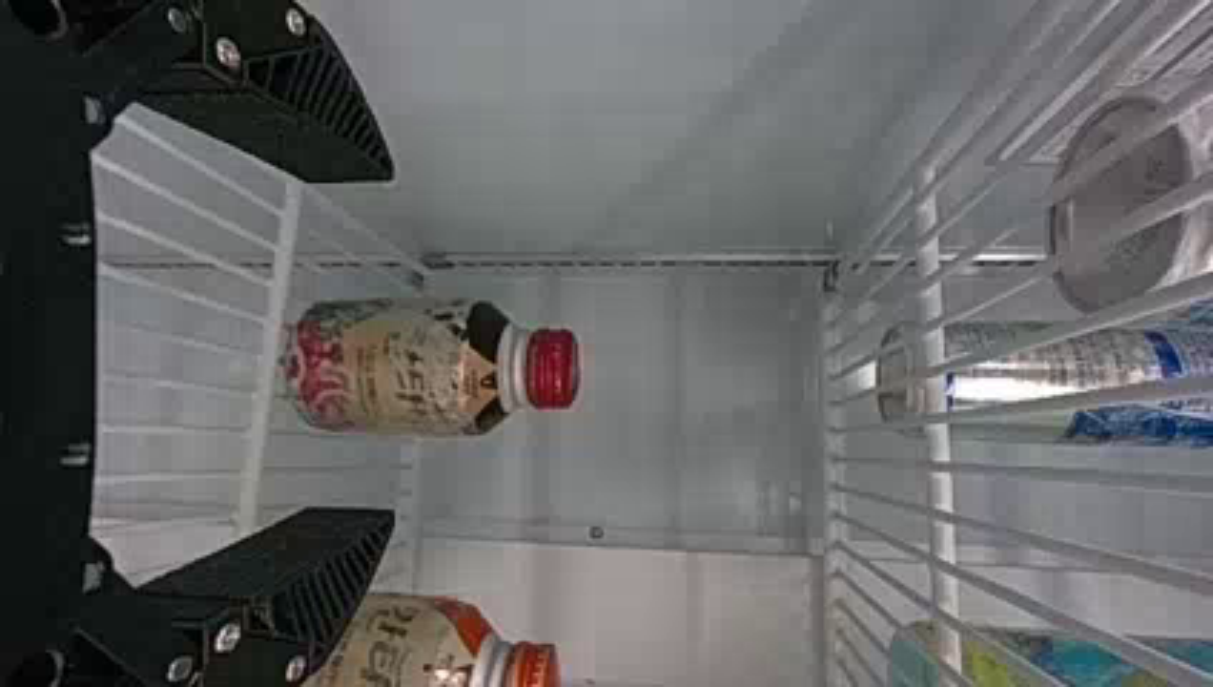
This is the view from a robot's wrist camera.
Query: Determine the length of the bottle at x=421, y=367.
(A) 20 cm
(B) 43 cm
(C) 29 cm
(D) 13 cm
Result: (D) 13 cm
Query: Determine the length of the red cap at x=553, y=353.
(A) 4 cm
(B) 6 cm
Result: (A) 4 cm
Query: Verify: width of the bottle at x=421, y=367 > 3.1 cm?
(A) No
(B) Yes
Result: (B) Yes
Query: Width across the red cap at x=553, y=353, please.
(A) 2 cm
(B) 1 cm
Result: (A) 2 cm
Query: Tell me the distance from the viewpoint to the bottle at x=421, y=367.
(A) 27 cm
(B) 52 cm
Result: (A) 27 cm
